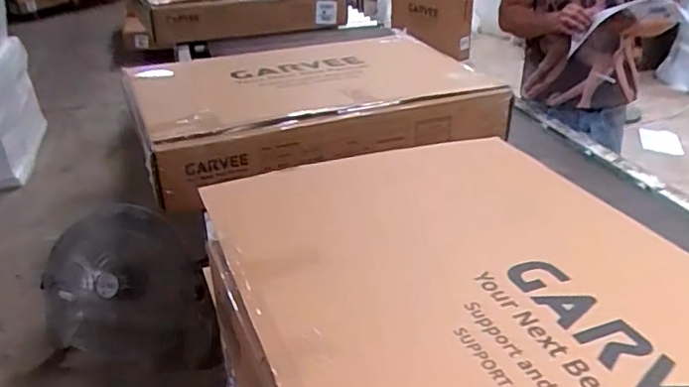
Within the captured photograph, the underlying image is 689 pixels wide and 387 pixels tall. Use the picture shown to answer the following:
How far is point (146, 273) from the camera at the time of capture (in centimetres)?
183.9

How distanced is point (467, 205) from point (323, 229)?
0.959ft

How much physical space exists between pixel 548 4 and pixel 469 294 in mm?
1283

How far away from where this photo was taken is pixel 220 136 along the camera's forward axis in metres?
1.170

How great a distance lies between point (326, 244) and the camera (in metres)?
1.063

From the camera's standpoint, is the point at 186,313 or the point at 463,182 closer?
the point at 463,182

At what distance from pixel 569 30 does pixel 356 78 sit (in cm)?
63.6

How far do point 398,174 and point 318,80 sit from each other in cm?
45.8

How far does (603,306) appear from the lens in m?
0.698

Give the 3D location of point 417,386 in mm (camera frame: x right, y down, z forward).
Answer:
(76, 201, 607)

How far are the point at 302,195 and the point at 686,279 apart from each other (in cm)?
60.9

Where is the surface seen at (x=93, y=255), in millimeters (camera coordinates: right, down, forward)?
(-797, 197, 1850)

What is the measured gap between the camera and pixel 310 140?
1.250 metres

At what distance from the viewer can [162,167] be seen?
1.148m

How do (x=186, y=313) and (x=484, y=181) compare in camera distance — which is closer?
(x=484, y=181)

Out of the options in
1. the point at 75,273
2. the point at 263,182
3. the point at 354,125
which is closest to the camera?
the point at 263,182

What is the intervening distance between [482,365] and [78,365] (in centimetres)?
163.9

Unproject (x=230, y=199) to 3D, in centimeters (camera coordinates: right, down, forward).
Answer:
(-19.1, 1.1, 97.6)

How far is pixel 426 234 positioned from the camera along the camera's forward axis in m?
1.144

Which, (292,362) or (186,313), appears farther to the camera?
(186,313)

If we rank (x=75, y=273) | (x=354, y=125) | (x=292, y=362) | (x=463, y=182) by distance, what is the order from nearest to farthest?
1. (x=292, y=362)
2. (x=463, y=182)
3. (x=354, y=125)
4. (x=75, y=273)

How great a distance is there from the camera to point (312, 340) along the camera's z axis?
0.663 metres

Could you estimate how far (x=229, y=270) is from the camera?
779mm
